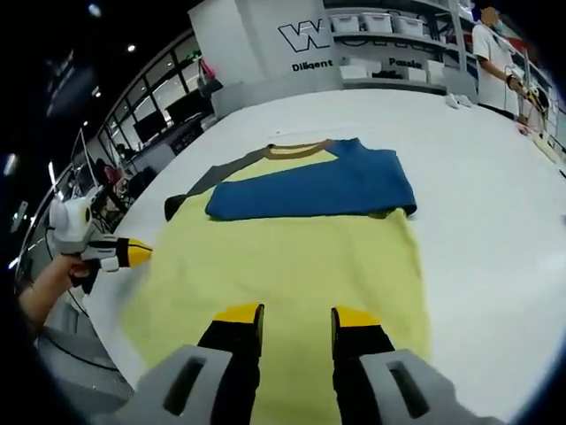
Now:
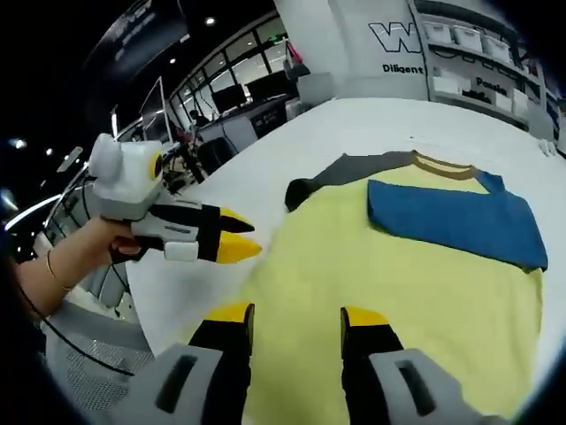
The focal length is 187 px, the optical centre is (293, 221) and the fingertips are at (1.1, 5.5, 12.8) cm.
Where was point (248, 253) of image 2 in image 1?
[144, 257]
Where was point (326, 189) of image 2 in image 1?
[190, 199]
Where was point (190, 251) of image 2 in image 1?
[114, 263]
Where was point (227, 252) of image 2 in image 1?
[134, 259]
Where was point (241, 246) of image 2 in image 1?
[140, 253]
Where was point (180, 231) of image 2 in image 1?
[107, 252]
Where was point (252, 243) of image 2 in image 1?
[146, 250]
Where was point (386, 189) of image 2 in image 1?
[230, 186]
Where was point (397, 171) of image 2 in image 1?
[248, 168]
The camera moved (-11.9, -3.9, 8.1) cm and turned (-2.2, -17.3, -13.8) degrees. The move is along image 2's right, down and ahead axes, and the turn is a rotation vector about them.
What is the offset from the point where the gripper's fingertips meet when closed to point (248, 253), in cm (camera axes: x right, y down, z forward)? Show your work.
In image 1: (144, 257)
Lens distortion: too large to triangulate
Depth by eye ~ 17.9 cm
Right of the camera ~ -4.5 cm
Down from the camera ~ 3.2 cm
From the fingertips = (right, down, depth) - fingertips = (-4.5, 3.2, 17.9) - (1.1, 5.5, 12.8) = (-5.6, -2.3, 5.1) cm
Would the fingertips close on that exact spot? no
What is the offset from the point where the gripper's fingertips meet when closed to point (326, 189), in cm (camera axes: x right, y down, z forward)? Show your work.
In image 1: (190, 199)
Lens distortion: too large to triangulate
Depth by eye ~ 25.4 cm
Right of the camera ~ 4.7 cm
Down from the camera ~ -4.5 cm
From the fingertips = (right, down, depth) - fingertips = (4.7, -4.5, 25.4) - (1.1, 5.5, 12.8) = (3.6, -10.0, 12.6) cm
Would the fingertips close on that exact spot? no
